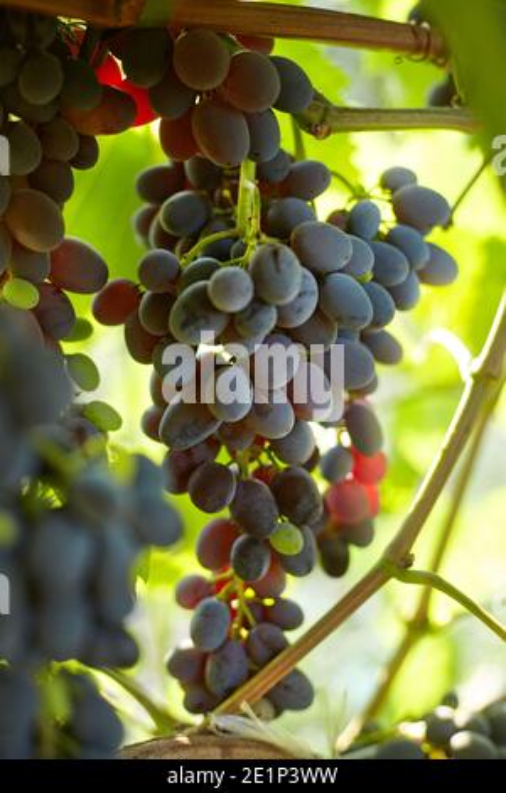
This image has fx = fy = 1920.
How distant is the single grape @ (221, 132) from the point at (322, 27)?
approx. 51 mm
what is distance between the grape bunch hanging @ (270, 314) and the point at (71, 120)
approx. 97 mm
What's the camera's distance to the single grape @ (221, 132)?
approx. 663 mm
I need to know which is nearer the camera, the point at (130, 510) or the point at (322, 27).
the point at (130, 510)
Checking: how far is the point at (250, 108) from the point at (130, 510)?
approx. 210 mm
